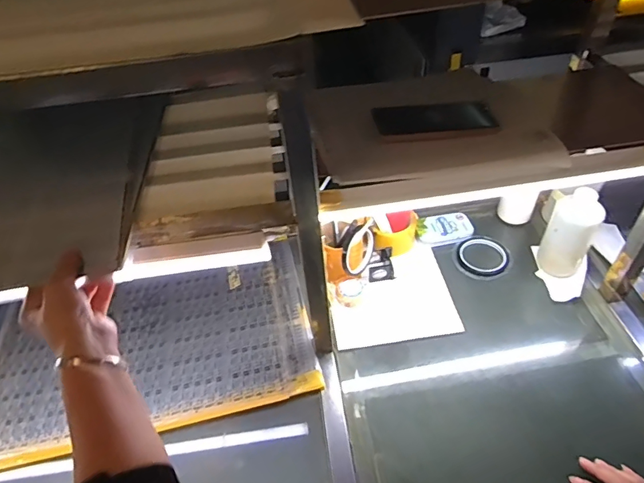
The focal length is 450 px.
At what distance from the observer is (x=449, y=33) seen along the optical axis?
1768 millimetres

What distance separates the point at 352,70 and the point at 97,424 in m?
2.007

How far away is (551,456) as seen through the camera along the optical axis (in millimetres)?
620

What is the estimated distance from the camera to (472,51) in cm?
179.3

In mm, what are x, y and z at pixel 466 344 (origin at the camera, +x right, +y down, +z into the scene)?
(242, 171, 752)

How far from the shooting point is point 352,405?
0.697 metres

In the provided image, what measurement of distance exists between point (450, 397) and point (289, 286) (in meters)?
0.340

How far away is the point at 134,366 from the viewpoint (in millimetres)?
758

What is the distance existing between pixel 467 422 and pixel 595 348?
27.0 cm

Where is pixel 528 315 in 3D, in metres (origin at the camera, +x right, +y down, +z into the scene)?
(0.364, 0.129, 0.793)

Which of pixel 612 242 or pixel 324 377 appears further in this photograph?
pixel 612 242

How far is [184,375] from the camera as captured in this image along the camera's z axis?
2.411 feet

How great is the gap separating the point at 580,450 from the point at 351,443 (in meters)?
0.319

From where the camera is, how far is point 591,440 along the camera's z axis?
25.27 inches

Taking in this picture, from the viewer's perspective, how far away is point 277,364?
0.734 meters

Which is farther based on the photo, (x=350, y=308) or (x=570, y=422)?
(x=350, y=308)

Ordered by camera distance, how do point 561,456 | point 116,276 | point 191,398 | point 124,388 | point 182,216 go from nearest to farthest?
point 124,388
point 116,276
point 182,216
point 561,456
point 191,398

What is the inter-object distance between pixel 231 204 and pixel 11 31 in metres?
0.276

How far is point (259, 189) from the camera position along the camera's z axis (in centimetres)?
56.3

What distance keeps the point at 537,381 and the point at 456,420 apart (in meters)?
0.156

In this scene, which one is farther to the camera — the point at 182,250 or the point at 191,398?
the point at 191,398

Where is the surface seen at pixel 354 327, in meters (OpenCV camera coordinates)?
(0.057, 0.151, 0.788)

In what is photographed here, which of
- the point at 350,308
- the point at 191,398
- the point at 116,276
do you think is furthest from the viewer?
the point at 350,308
